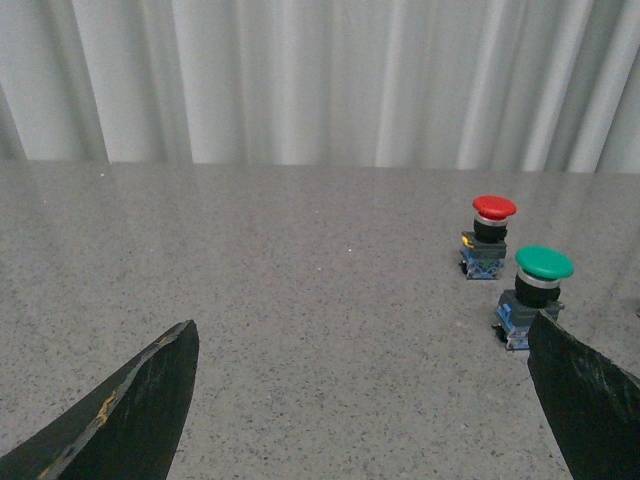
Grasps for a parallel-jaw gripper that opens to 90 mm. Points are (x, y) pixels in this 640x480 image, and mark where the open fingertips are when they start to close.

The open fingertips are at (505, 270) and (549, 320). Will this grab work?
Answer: Yes

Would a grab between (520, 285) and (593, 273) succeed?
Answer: No

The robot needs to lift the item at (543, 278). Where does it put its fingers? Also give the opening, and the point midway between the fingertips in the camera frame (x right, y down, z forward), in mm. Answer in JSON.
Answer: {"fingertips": [[492, 280], [578, 306]], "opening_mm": 60, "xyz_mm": [160, 35, 298]}

